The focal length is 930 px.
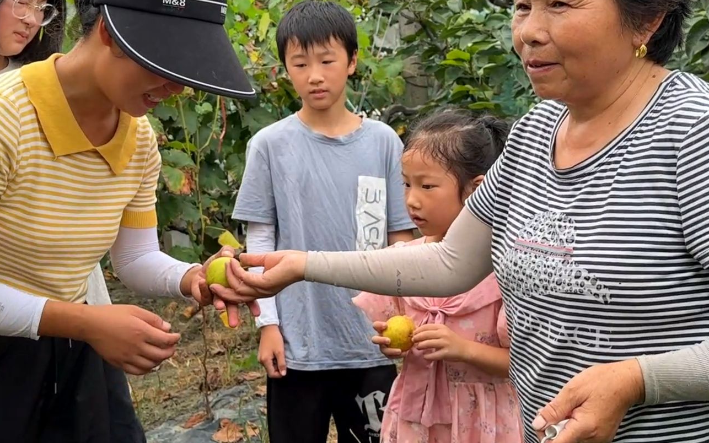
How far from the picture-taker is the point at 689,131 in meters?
1.34

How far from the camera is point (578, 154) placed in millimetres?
1483

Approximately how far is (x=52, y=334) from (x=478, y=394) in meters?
1.00

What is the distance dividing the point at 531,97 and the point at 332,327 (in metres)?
1.65

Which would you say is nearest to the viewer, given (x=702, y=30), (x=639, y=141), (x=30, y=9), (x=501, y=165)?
(x=639, y=141)

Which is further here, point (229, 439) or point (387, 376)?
point (229, 439)

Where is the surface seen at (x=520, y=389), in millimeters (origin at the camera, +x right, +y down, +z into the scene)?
(280, 285, 1595)

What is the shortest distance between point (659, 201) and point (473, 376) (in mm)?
963

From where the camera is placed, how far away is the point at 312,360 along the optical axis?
2690mm

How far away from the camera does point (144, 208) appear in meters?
2.10

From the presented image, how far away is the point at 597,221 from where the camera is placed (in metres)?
1.40

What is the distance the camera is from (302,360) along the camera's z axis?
8.80 feet

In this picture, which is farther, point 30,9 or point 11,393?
point 30,9

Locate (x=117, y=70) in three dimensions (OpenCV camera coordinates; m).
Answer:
(-0.45, -0.28, 1.72)

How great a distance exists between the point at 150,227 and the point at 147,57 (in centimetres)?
62

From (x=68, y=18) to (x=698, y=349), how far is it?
1.97 meters

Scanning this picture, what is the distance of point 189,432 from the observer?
11.9ft

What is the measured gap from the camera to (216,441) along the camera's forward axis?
11.7 feet

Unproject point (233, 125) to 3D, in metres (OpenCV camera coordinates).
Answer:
(-0.54, -0.43, 4.10)

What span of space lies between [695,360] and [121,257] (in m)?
1.34

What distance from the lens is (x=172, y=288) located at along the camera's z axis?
2131mm

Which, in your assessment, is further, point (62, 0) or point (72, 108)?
point (62, 0)

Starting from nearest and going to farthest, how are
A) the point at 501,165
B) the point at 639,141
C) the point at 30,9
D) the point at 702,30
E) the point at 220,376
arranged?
the point at 639,141 → the point at 501,165 → the point at 30,9 → the point at 702,30 → the point at 220,376
